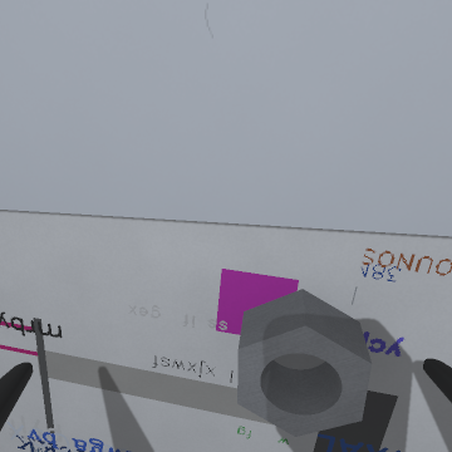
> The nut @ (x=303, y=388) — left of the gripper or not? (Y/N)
N
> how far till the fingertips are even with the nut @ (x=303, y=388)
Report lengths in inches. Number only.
0.4
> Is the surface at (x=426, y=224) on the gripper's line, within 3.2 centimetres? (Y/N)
N
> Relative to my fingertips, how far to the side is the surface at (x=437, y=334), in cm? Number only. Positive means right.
5.7
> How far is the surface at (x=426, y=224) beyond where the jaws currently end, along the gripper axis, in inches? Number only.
0.2
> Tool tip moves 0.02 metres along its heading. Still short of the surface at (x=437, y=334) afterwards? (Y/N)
N
